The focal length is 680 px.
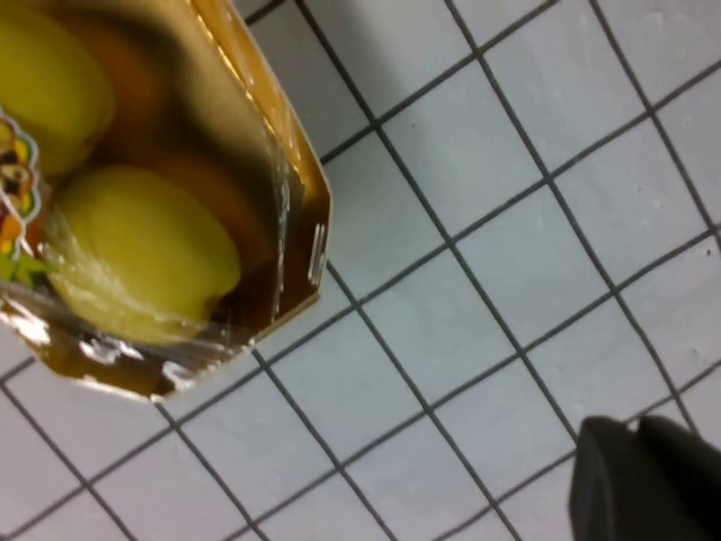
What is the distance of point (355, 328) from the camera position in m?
0.247

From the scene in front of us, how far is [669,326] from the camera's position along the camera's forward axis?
9.97 inches

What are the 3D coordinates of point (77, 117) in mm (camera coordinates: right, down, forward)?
(-74, -44, 180)

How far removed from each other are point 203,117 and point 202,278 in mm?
58

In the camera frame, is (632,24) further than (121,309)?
Yes

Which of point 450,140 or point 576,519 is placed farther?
point 450,140

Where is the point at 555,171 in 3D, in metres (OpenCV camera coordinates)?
(0.068, -0.039, 0.237)

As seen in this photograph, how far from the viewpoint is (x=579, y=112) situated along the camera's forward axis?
233 millimetres

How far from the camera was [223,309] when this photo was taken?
0.208m

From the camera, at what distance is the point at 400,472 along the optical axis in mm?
261

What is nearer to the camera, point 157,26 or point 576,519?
point 576,519

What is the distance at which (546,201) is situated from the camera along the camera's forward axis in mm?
239

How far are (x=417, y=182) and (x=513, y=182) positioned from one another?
0.109ft

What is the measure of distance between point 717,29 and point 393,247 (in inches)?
5.13

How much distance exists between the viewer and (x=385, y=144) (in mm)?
232

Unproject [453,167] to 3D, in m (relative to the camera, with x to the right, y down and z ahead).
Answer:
(0.033, -0.041, 0.235)

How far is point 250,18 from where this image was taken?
8.65 inches

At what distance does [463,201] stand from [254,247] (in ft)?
0.244

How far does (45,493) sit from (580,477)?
0.687ft

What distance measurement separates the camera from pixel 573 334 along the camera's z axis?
9.91 inches

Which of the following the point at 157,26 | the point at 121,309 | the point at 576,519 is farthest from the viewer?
the point at 157,26

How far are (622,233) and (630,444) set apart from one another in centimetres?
15.6

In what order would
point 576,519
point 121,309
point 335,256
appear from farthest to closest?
point 335,256, point 121,309, point 576,519
